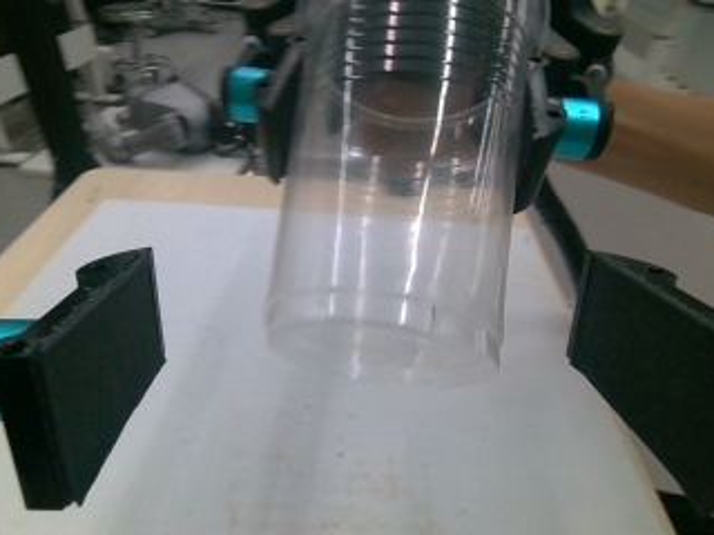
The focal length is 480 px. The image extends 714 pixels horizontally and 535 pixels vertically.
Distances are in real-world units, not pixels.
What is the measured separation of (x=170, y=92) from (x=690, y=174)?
6.624 feet

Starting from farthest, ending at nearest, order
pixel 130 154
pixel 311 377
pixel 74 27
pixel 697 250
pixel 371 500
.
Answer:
pixel 74 27, pixel 130 154, pixel 697 250, pixel 311 377, pixel 371 500

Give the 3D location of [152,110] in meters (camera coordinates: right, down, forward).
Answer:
(-0.825, -0.635, 1.884)

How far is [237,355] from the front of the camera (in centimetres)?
38.8

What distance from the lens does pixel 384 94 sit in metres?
0.117

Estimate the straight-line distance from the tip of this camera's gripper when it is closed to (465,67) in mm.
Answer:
60

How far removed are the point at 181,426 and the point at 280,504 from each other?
0.297 feet

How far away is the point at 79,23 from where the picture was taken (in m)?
2.300

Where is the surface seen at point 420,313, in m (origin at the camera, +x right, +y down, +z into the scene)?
(0.014, 0.010, 0.110)

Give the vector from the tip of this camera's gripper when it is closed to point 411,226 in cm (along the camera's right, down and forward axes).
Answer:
(1.1, -1.6, 0.1)

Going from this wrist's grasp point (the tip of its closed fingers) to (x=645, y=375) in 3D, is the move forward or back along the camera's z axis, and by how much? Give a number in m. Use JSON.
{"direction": "back", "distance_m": 0.029}

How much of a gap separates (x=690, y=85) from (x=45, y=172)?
10.717 feet

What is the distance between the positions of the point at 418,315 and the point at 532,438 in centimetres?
28.6

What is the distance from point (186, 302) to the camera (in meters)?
0.432

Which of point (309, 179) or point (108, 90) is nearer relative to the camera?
point (309, 179)

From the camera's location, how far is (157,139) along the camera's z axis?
72.56 inches

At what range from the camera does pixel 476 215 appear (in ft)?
0.387

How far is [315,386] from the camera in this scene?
0.371m

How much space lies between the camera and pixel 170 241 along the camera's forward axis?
50.4 cm

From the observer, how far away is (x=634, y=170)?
11.35 inches

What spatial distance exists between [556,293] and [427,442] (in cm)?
23.3

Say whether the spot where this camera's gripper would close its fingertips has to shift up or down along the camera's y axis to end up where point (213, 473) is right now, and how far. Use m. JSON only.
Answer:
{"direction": "down", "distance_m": 0.127}

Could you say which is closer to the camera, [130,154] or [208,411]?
[208,411]

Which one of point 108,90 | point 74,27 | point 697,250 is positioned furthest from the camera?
point 108,90

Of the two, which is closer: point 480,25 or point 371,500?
point 480,25

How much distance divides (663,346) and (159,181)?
653 mm

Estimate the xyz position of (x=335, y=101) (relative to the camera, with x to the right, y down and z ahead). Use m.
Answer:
(-0.005, -0.041, 0.120)
